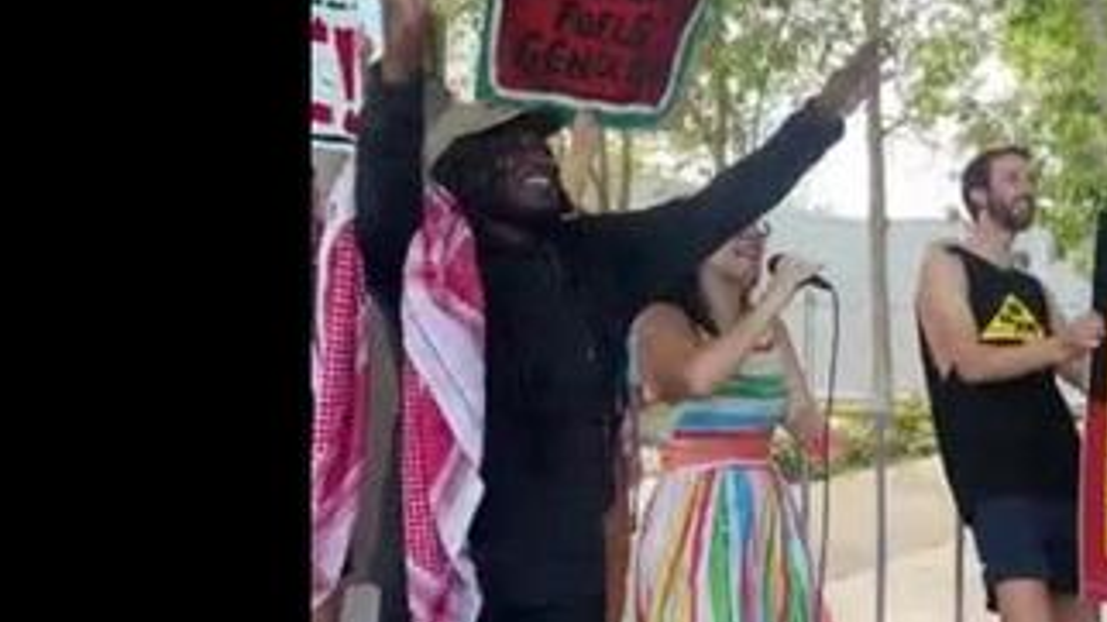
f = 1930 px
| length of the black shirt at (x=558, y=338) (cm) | 80 |
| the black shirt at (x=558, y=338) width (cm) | 53 |
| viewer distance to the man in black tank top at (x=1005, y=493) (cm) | 400 |
